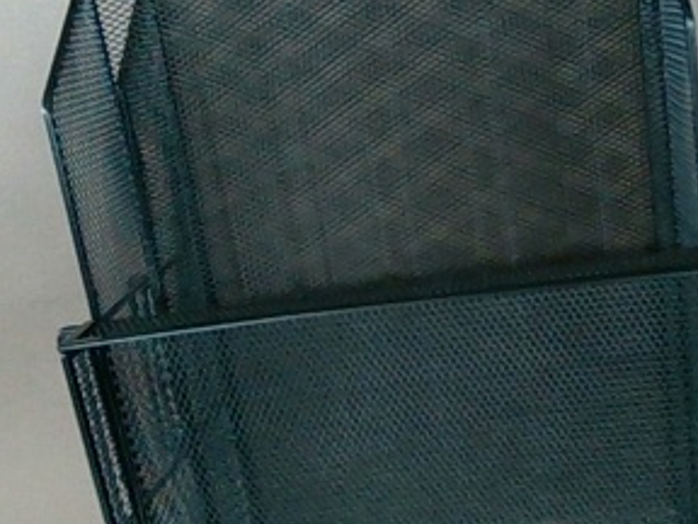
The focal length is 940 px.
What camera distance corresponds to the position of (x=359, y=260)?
49.2 cm

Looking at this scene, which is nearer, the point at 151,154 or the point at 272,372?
the point at 151,154

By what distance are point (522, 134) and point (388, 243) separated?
0.291 feet

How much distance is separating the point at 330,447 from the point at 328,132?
17.1 centimetres

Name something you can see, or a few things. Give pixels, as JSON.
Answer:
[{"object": "wire basket", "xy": [418, 365]}]

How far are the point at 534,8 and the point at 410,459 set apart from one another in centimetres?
24.6

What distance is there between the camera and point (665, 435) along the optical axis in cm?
48.5

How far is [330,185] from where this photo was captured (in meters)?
0.483

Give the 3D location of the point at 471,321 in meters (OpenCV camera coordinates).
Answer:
(0.064, 0.031, 0.488)

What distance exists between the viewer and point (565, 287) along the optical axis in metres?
0.330

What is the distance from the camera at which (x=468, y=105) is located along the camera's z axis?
1.512ft

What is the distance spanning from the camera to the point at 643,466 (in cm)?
49.4

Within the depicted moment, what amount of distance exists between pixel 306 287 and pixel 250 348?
0.045m

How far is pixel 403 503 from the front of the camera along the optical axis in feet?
1.709

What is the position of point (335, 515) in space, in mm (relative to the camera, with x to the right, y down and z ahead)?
(-6, 140, 529)

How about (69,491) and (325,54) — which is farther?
(69,491)

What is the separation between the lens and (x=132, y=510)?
0.397 meters

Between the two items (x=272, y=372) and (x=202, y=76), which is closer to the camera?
(x=202, y=76)
